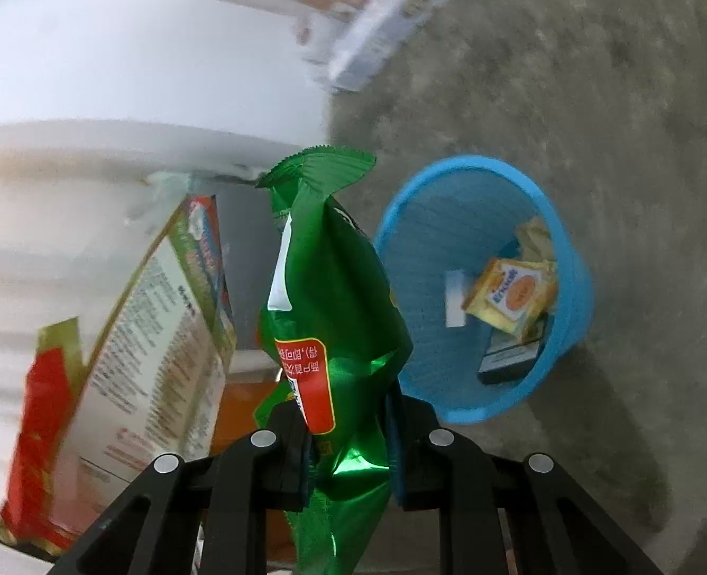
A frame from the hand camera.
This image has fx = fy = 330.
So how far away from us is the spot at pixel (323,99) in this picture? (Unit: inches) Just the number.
39.2

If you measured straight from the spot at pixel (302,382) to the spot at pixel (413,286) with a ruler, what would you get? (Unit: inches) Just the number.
11.3

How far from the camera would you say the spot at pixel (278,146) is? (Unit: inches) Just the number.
37.8

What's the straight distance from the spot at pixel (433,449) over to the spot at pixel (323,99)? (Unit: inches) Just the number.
45.7

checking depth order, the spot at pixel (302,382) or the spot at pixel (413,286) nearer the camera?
spot at pixel (302,382)

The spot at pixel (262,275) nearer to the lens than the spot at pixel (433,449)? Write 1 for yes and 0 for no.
0

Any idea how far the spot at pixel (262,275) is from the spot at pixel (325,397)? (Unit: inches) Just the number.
38.3

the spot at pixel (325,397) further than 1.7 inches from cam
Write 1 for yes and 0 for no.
1

